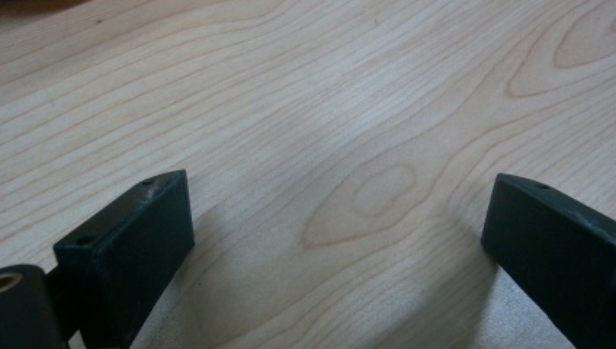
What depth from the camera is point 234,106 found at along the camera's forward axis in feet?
0.396

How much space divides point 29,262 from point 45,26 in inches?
4.14

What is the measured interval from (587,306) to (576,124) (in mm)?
85

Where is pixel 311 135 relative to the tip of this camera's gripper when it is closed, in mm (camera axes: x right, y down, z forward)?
(-8, -22, 2)

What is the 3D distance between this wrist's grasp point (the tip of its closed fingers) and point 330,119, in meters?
0.028

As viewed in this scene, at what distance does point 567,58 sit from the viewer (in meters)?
0.131

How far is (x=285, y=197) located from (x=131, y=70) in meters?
0.085

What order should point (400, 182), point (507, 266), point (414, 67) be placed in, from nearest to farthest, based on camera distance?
point (507, 266) < point (400, 182) < point (414, 67)

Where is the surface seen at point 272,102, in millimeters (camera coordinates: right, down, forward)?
(-14, -28, 122)

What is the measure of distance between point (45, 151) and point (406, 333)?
13.5cm

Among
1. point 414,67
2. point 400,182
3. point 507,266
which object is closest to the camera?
point 507,266

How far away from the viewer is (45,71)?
0.127 meters

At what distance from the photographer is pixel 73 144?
114 millimetres

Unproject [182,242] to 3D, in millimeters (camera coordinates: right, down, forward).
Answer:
(-34, 18, 85)

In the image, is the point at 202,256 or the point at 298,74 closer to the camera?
the point at 202,256

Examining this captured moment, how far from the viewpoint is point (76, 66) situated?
12.9 centimetres

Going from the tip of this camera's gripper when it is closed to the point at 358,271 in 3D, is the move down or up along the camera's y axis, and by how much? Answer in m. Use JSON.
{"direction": "down", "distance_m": 0.022}

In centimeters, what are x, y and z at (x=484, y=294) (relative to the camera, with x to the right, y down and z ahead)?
(5.2, 3.5, 9.3)

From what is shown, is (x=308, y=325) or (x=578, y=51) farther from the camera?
(x=578, y=51)

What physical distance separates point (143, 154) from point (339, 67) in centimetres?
8.2

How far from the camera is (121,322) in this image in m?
0.061

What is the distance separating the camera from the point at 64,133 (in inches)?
4.56

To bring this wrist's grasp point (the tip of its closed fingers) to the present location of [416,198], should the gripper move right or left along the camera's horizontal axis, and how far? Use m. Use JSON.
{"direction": "right", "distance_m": 0.027}

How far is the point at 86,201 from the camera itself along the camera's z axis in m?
0.105

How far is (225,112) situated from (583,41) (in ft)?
0.508

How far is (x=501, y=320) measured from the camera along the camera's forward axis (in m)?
0.090

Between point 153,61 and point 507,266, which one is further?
point 153,61
